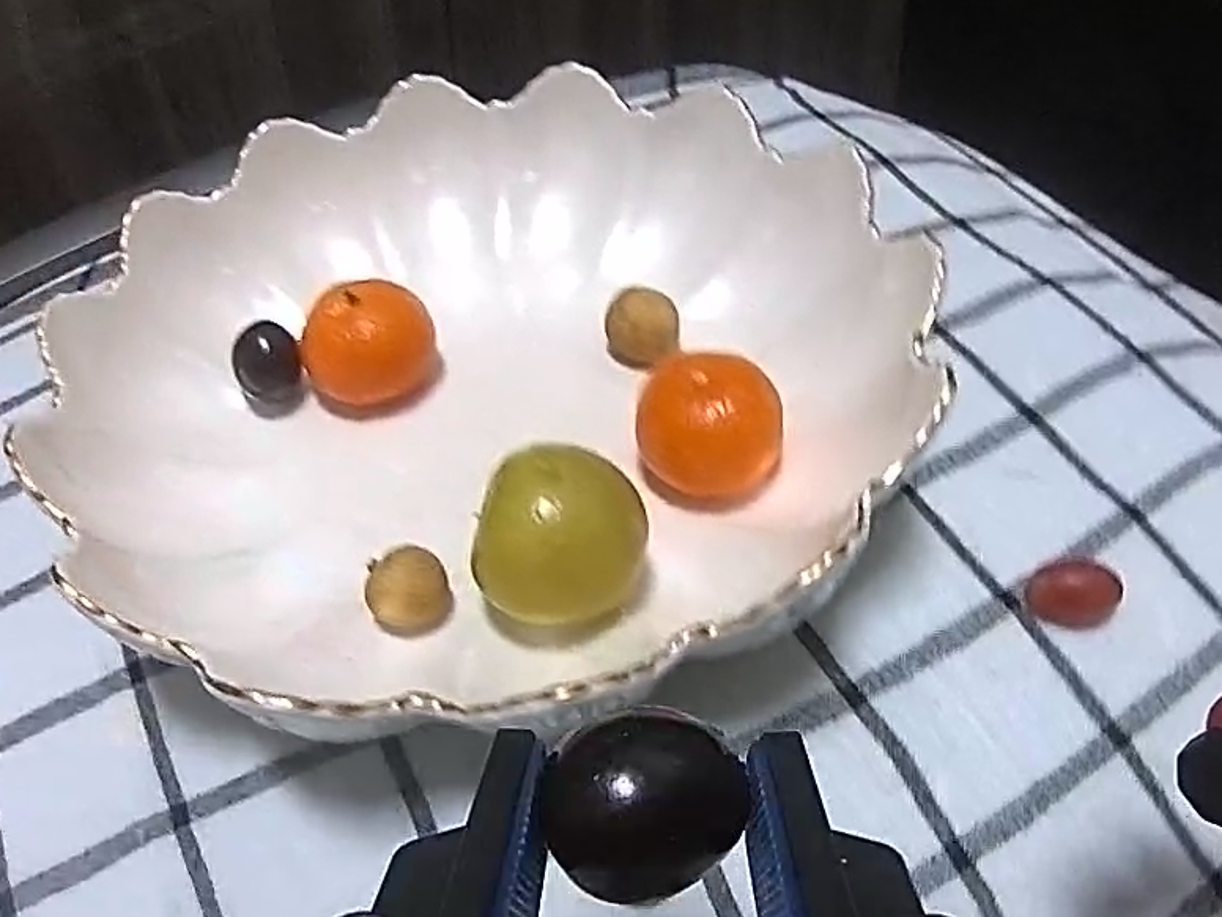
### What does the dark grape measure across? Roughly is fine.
25 mm

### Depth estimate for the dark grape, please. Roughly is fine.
112 mm

